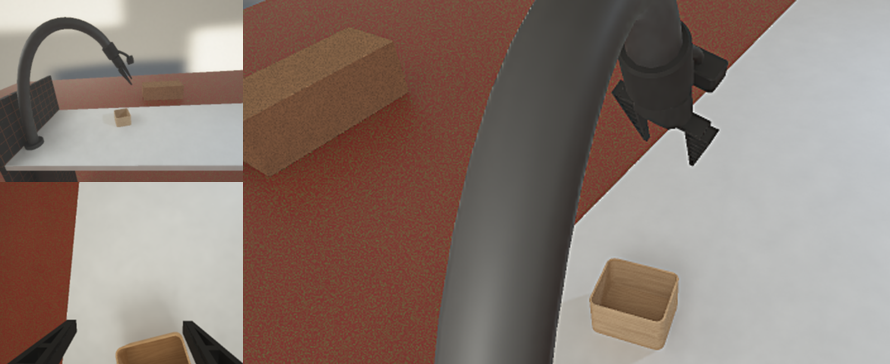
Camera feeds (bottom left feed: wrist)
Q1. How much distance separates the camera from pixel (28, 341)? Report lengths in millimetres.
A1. 1441 mm

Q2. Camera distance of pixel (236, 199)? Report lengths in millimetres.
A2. 367 mm

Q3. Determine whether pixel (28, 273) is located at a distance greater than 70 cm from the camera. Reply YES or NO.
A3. YES

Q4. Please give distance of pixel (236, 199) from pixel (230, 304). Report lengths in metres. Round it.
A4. 0.21 m

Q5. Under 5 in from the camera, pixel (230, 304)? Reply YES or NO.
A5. NO

